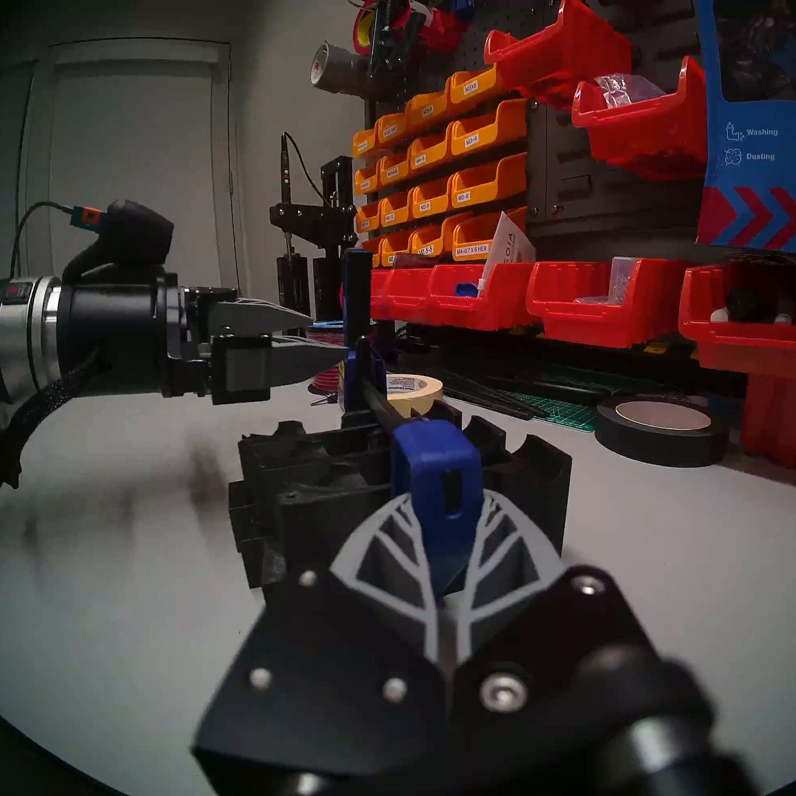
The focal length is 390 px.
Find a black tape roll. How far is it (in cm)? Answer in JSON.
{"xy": [635, 427], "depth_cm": 30.1}
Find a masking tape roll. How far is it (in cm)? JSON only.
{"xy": [425, 388], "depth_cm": 42.4}
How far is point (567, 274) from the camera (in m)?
0.383
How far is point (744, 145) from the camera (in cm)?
19.1
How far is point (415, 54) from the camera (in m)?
0.613
